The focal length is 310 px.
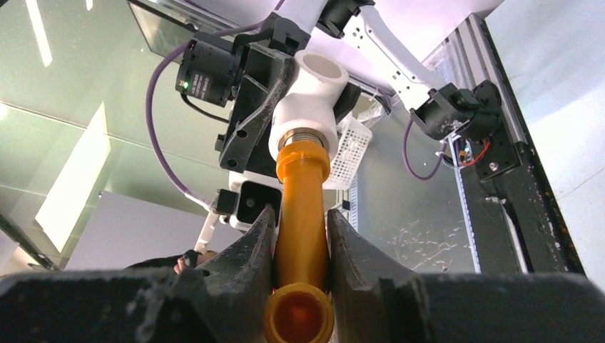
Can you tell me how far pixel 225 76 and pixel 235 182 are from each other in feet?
0.334

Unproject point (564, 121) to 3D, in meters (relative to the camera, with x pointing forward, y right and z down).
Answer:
(0.446, 0.382, -0.075)

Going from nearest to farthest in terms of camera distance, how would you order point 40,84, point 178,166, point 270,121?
1. point 270,121
2. point 40,84
3. point 178,166

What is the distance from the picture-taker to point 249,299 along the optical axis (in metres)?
0.066

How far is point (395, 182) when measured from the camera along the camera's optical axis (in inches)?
30.14

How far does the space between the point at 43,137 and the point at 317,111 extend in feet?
6.217

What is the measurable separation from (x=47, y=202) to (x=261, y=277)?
2.623 m

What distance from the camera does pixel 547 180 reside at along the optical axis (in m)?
0.458

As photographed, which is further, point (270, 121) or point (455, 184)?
point (455, 184)

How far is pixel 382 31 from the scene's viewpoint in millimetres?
511

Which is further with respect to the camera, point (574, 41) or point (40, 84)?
point (40, 84)

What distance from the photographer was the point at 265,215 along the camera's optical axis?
125 mm

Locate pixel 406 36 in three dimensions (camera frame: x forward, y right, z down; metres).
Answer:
(0.765, 0.254, -0.338)

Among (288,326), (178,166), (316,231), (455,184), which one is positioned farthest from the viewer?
(178,166)

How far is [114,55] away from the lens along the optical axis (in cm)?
112.0

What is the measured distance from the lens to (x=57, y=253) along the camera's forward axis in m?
2.441

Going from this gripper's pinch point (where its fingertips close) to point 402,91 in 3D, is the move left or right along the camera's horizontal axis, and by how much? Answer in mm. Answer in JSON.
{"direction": "right", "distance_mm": 166}

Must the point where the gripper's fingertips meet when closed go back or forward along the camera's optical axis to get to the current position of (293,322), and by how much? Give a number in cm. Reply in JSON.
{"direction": "back", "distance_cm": 5.7}

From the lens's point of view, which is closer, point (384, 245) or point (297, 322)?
point (297, 322)

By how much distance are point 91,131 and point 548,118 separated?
172.9cm

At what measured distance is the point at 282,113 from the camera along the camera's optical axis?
17.3cm

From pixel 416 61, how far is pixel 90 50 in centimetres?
115.8

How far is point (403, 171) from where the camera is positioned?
2.464ft

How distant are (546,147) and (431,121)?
0.170 m

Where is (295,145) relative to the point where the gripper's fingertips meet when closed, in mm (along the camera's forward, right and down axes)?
(2, -4, -31)

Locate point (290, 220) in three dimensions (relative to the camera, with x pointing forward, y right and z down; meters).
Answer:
(0.122, -0.006, 0.019)

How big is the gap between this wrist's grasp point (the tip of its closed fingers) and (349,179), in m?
0.826
